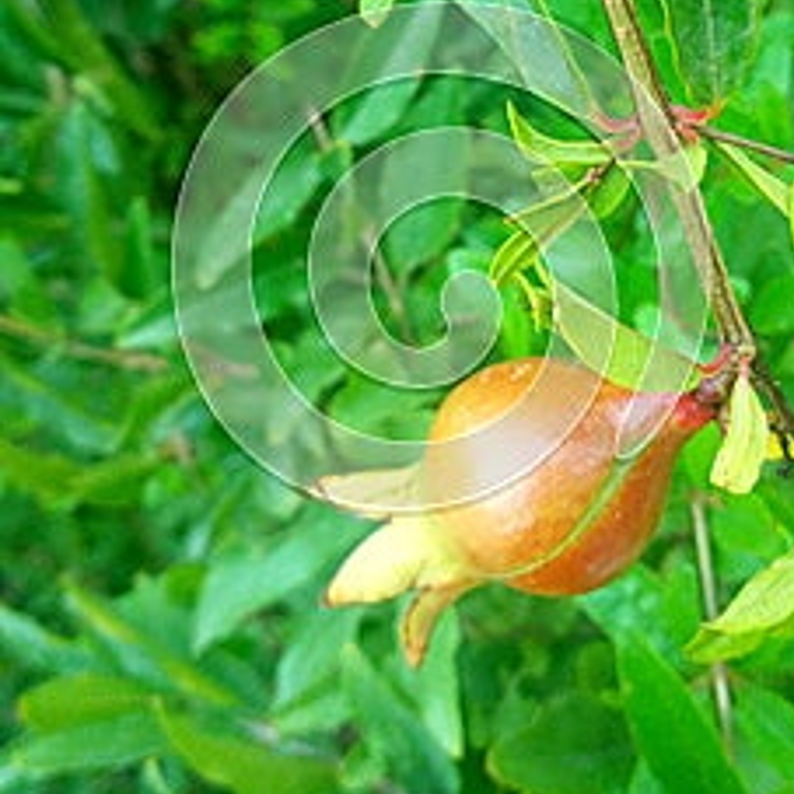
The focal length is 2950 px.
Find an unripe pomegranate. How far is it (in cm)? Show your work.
Location: (519, 491)
Opposite edges: (330, 585), (718, 393)
Size in pixels = √((718 − 330)² + (585 − 393)²) = 433 px
Real size ≈ 5.3 cm
Distance = focal length × real size ÷ size in pixels = 2950 × 5.3 ÷ 433 = 36.1 cm
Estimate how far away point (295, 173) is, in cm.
52.1
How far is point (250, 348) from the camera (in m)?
0.53
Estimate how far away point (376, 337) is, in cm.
51.5
